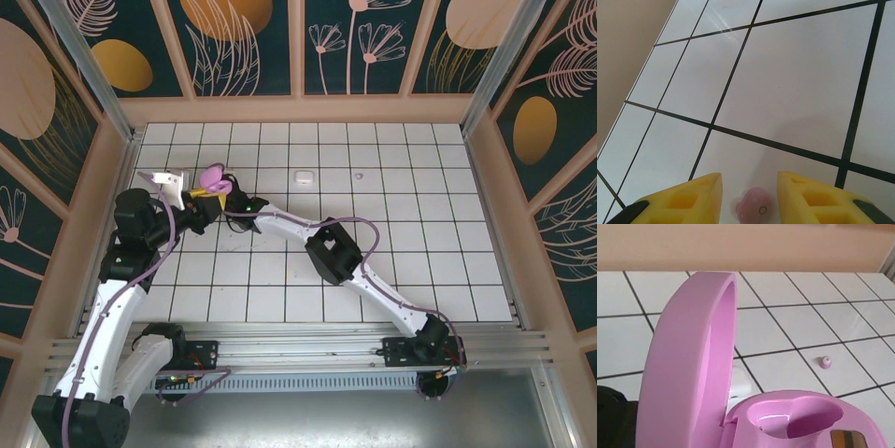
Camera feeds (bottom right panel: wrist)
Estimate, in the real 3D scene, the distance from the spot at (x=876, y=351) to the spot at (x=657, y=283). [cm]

37.3 cm

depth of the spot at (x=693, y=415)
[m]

0.064 m

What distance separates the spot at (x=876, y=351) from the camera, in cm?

67.9 cm

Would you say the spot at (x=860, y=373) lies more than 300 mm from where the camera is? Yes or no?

yes

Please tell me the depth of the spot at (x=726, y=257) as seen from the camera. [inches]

28.1 in

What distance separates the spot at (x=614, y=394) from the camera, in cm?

20.3 cm

